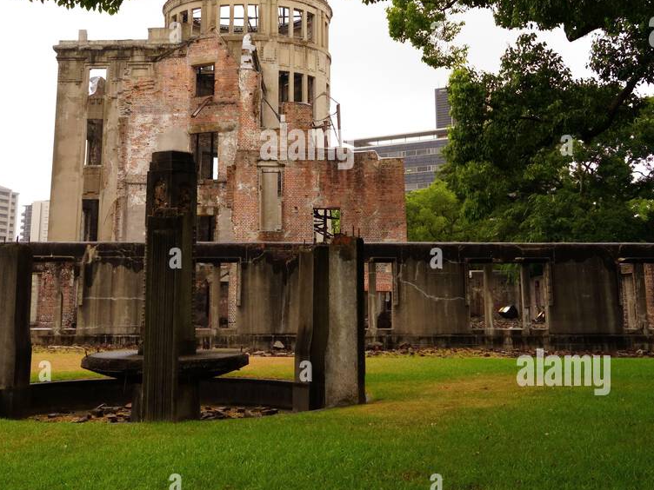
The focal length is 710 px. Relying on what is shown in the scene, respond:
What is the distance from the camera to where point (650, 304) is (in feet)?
94.2

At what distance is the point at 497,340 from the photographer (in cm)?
1762

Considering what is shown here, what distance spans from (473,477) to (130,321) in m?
14.4

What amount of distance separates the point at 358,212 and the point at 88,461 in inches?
1017

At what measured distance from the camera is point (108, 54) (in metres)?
36.6

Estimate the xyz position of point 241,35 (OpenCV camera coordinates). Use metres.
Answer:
(-4.82, -11.81, 38.91)

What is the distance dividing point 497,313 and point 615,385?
10.6 m

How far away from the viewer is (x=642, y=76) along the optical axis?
1308 centimetres

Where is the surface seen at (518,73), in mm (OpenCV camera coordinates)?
(3898, -3501, 14298)

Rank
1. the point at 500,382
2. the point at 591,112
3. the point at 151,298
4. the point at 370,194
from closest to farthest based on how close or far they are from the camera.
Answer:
1. the point at 151,298
2. the point at 500,382
3. the point at 591,112
4. the point at 370,194

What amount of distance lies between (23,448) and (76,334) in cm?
1239

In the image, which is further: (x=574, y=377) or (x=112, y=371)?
(x=574, y=377)

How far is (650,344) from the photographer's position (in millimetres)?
17403

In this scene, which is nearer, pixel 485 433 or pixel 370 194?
pixel 485 433

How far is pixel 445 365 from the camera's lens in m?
14.0

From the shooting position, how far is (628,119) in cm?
1449

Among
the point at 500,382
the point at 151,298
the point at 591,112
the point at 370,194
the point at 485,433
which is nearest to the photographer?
the point at 485,433

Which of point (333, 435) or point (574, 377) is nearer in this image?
point (333, 435)

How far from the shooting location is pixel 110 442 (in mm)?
7036

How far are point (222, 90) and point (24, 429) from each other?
2731cm

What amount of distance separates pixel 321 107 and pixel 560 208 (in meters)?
18.2

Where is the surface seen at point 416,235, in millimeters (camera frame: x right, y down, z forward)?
(5854, -654, 47012)

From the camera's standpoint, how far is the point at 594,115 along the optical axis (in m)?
13.6
